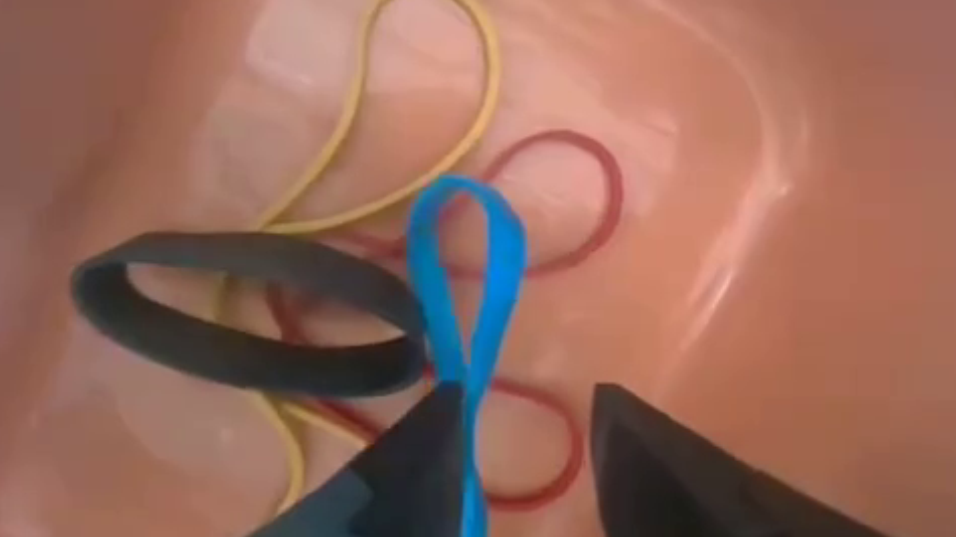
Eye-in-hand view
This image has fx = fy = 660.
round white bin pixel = no round white bin in view
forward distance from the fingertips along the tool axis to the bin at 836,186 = 3 cm
